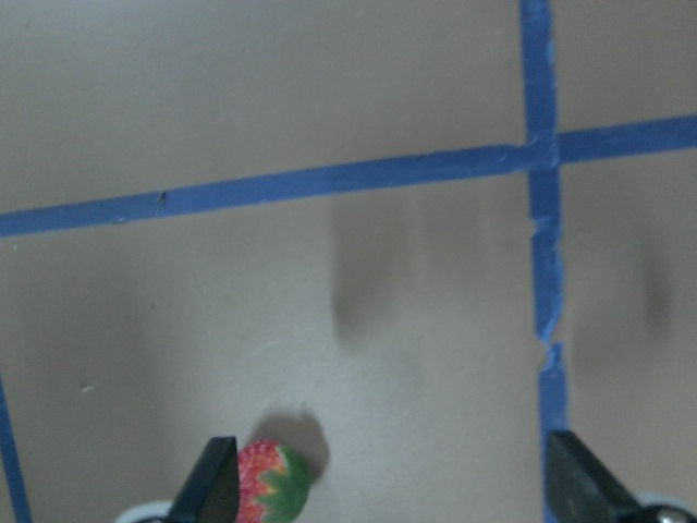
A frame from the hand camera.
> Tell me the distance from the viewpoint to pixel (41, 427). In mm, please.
226 mm
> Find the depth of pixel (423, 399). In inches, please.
7.3 in
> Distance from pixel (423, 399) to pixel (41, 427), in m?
0.171 m
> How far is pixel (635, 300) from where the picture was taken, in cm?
16.5 cm
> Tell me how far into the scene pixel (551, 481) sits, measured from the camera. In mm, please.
141 mm
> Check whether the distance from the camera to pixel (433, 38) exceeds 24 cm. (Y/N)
N
